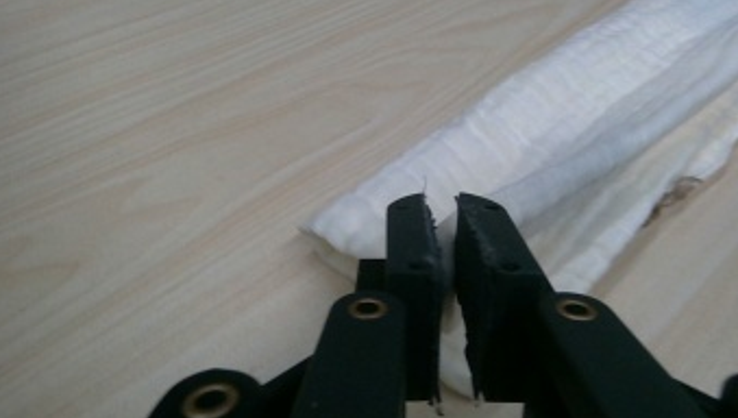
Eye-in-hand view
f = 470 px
the point at (329, 131)/the point at (305, 281) farther from lens: point at (329, 131)
the point at (153, 146) z-depth (cm): 19.1
estimated depth of the point at (597, 242) (cm): 13.8
depth at the point at (617, 342) (cm): 6.2
depth reading for the point at (192, 329) (cm): 14.3
the point at (223, 266) depth (from camera) (cm): 15.5
